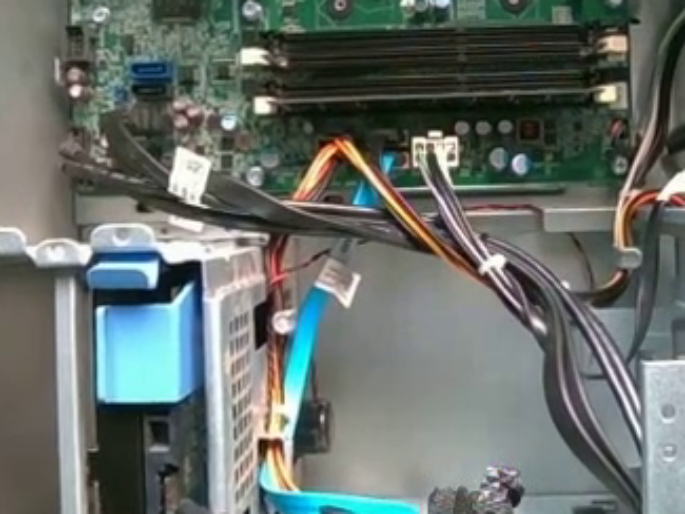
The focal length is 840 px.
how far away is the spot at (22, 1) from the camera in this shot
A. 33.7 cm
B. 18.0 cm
A
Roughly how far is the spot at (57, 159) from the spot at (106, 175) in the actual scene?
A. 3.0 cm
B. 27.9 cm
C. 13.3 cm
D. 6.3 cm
D
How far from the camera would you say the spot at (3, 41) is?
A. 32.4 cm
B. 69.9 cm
A
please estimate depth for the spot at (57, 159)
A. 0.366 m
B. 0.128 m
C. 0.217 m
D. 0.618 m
A
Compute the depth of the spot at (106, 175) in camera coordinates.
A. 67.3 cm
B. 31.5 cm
B
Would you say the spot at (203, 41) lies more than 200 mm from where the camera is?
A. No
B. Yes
B
